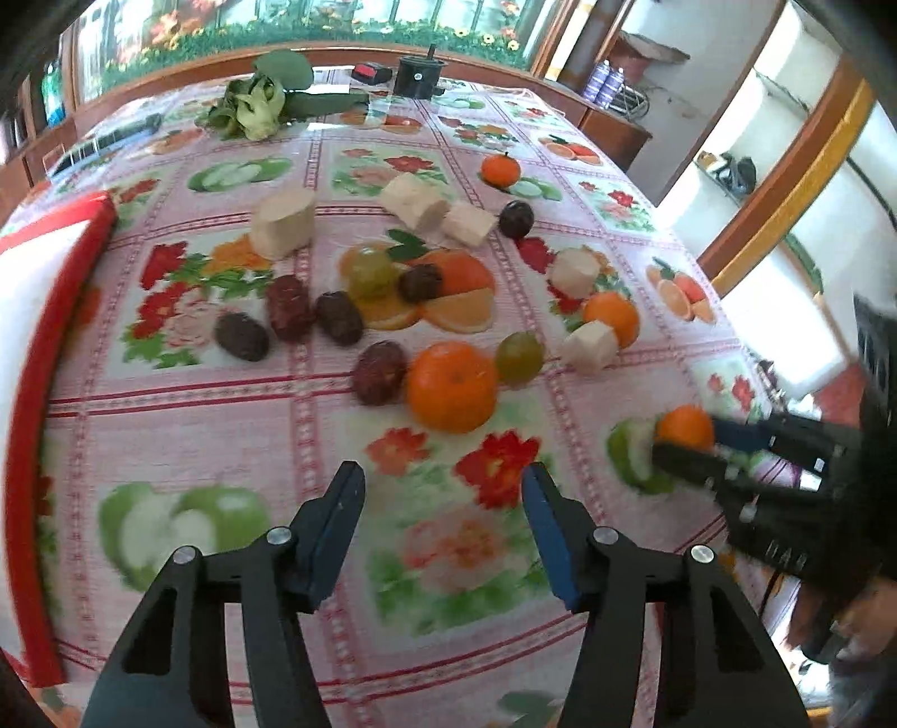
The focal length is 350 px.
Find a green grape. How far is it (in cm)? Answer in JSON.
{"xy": [518, 355], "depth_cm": 15.0}
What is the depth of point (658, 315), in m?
0.229
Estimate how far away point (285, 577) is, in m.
0.063
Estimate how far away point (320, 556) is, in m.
0.071
